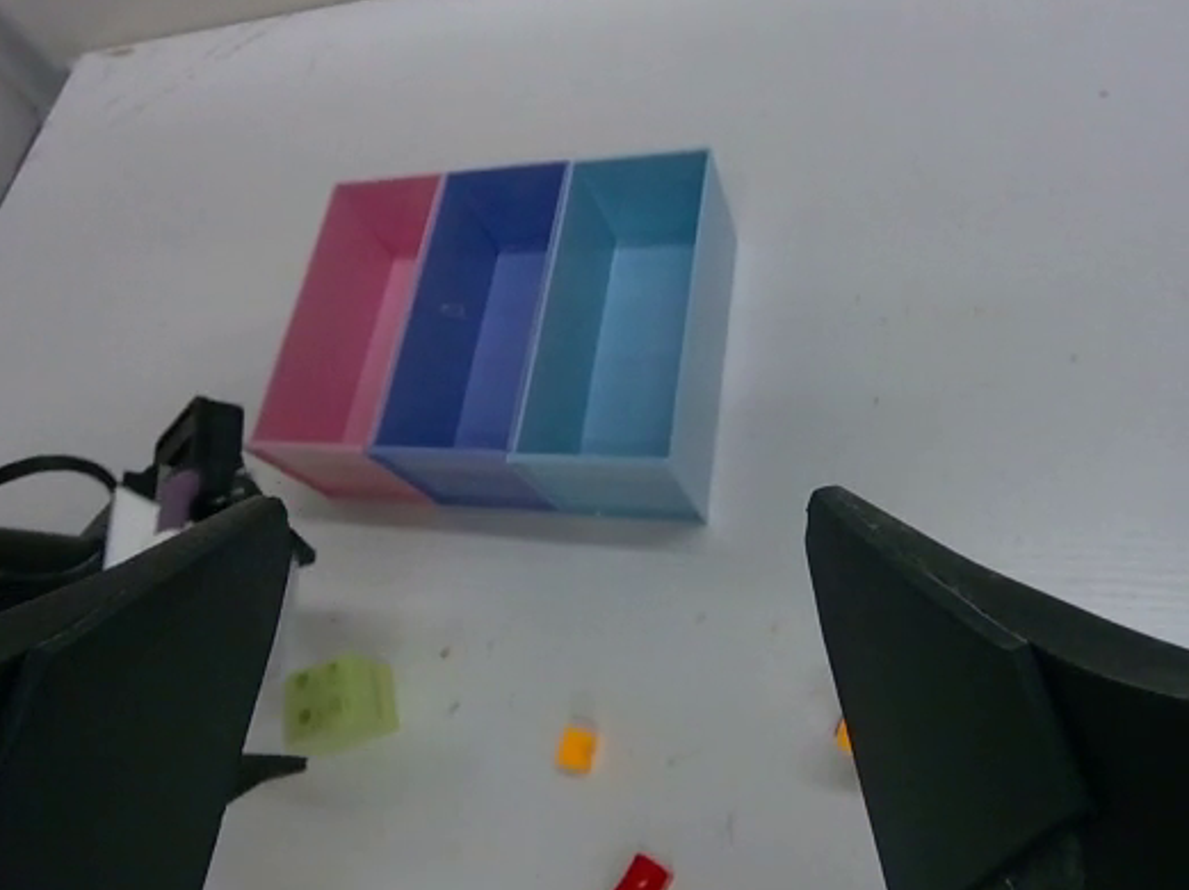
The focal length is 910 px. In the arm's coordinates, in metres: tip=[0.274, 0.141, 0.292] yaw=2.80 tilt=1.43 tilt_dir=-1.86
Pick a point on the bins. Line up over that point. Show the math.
Bins: at (462, 466)
Going straight down, the gripper lands at: (797, 763)
Error right in the picture ~ -0.126 m
Error up in the picture ~ 0.126 m
Picture right, in the arm's axes = (cos(yaw), sin(yaw)) = (cos(2.80), sin(2.80)) = (-0.942, 0.335)
Picture up, in the arm's axes = (-sin(yaw), cos(yaw)) = (-0.335, -0.942)
Move = error right * picture right + error up * picture up = -0.126 * (-0.942, 0.335) + 0.126 * (-0.335, -0.942) = (0.076, -0.161) m
Goal = tip + move = (0.274, 0.141) + (0.076, -0.161) = (0.350, -0.020) m
Distance to move = sqrt(0.076**2 + (-0.161)**2) = 0.178 m
Already lined up (within 0.02 m)? 0.178 >= 0.02, so no
